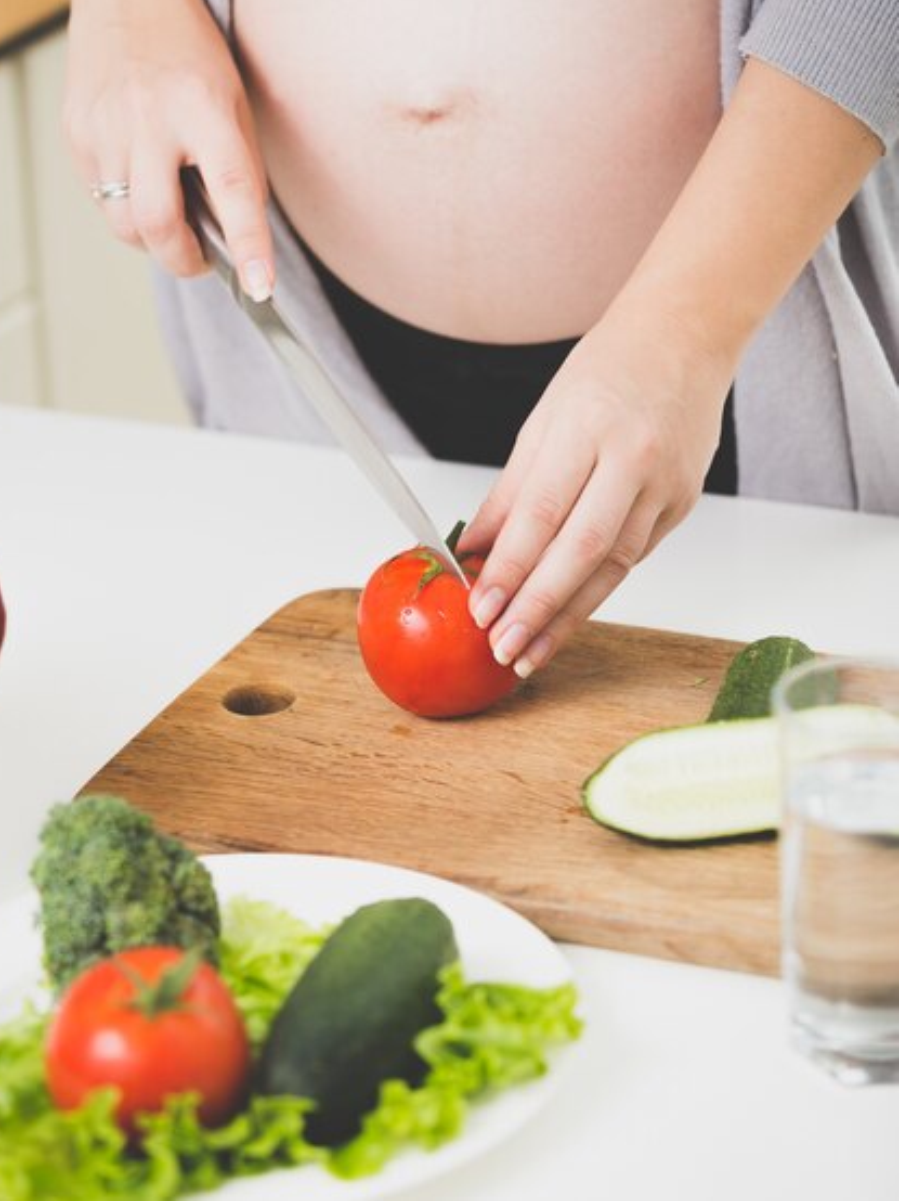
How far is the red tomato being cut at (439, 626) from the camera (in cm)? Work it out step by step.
Edge pixels: (383, 563), (465, 717)
Actual size ≈ 9.5 cm
Size in the image = √((465 − 383)² + (717 − 563)²) = 174 px
Focal length ≈ 2010 px
Distance from the camera = focal length × actual size / size in the image = 2010 × 9.5 / 174 = 109.7 cm
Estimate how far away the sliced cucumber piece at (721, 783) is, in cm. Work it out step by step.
Edge pixels: (582, 793), (898, 748)
Actual size ≈ 15.6 cm
Size in the image = √((898 − 582)² + (793 − 748)²) = 319 px
Distance from the camera = focal length × actual size / size in the image = 2010 × 15.6 / 319 = 98.3 cm
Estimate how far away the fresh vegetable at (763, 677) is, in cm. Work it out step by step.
Edge pixels: (783, 636), (717, 722)
Actual size ≈ 5.7 cm
Size in the image = √((783 − 717)² + (722 − 636)²) = 108 px
Distance from the camera = focal length × actual size / size in the image = 2010 × 5.7 / 108 = 106.1 cm
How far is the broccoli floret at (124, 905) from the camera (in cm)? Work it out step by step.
Edge pixels: (56, 805), (56, 997)
Actual size ≈ 7.9 cm
Size in the image = 997 − 805 = 192 px
Distance from the camera = focal length × actual size / size in the image = 2010 × 7.9 / 192 = 82.7 cm
